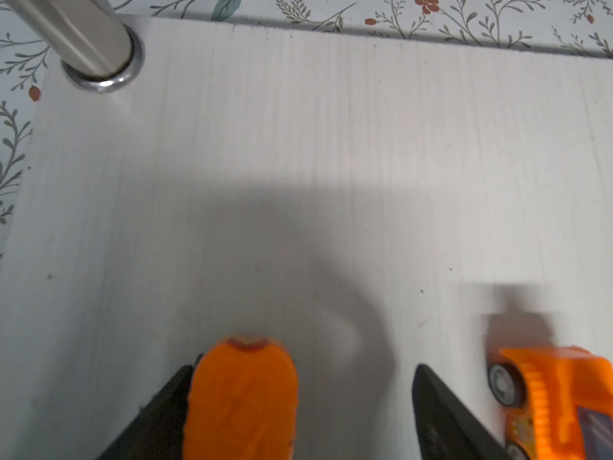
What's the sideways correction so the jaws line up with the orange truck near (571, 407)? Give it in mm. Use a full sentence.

The horizontal offset in the image from the tool tip to the orange truck near (571, 407) is 78 millimeters right.

